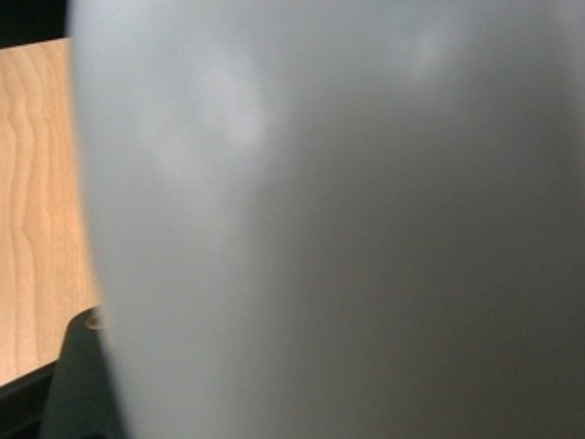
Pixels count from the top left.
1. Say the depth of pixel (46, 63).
Approx. 0.40 metres
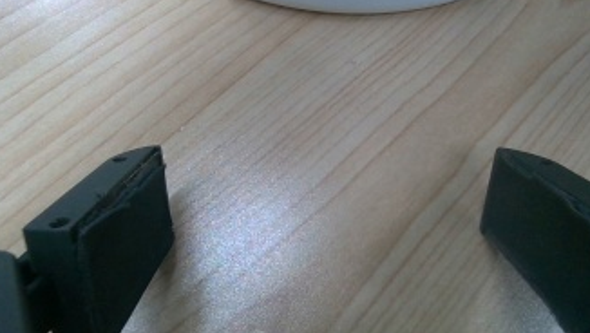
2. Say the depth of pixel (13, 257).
Approx. 0.06 metres
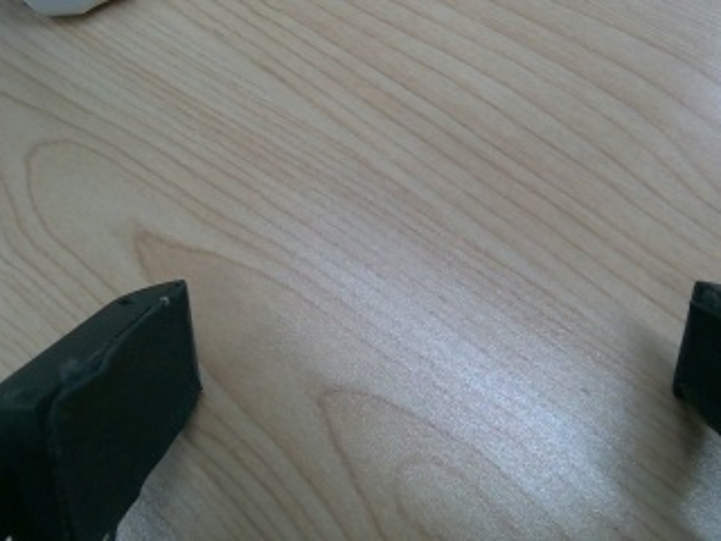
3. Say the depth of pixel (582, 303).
Approx. 0.10 metres
